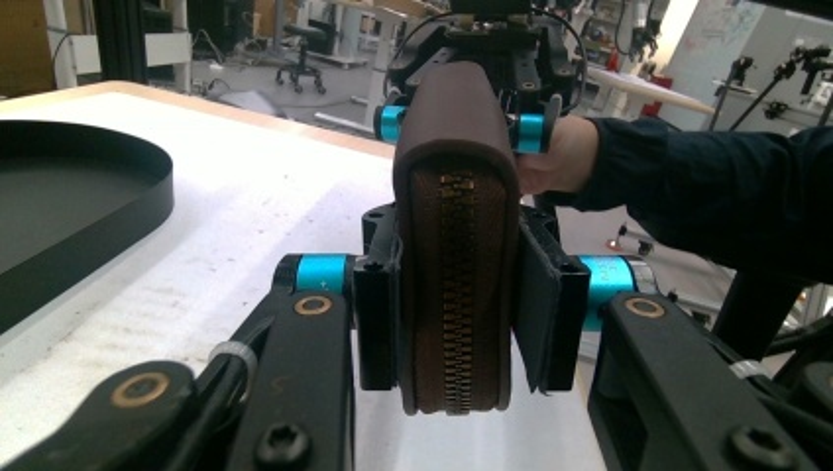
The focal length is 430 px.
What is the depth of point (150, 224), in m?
0.28
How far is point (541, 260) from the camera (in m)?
0.08
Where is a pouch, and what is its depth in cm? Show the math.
Pixel: (456, 244)
Edge pixels: (396, 238), (516, 236)
Size in the image = √((516 − 396)² + (238 − 236)²) = 120 px
Actual size ≈ 2.5 cm
Distance = focal length × actual size / size in the image = 430 × 2.5 / 120 = 9.0 cm
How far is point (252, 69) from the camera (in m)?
3.46
